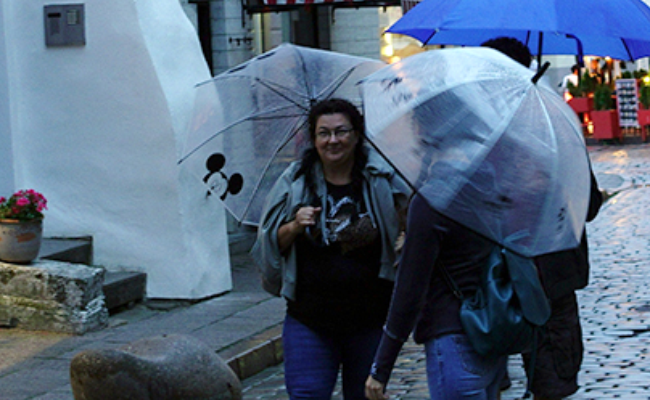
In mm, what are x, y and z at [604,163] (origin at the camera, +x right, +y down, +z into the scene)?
(4457, -589, 27568)

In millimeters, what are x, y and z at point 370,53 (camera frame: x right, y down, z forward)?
(595, -1900, 22506)

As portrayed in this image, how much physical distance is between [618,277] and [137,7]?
4390 millimetres

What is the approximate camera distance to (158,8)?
13.1 m

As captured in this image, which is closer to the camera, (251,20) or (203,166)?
(203,166)

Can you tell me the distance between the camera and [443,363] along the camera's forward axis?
5.33 metres

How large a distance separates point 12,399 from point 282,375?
75.3 inches

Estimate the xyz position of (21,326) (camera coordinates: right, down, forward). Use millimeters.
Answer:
(-1972, 826, 11437)

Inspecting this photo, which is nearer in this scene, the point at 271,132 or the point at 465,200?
the point at 465,200

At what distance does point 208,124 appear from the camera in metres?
7.71

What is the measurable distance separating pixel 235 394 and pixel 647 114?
24.8m

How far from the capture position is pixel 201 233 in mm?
12971

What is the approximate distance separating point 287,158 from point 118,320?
469 cm

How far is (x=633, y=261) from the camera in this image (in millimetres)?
14855

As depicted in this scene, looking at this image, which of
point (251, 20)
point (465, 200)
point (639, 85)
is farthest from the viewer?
point (639, 85)

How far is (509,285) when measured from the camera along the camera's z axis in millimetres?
5272

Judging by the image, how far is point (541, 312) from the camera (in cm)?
531

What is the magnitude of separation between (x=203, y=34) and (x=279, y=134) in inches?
422

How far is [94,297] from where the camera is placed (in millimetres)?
11482

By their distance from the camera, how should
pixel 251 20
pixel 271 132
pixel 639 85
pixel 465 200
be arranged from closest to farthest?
pixel 465 200
pixel 271 132
pixel 251 20
pixel 639 85

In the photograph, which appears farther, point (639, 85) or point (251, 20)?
point (639, 85)

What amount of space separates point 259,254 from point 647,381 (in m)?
3.27

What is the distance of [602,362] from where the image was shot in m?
10.1
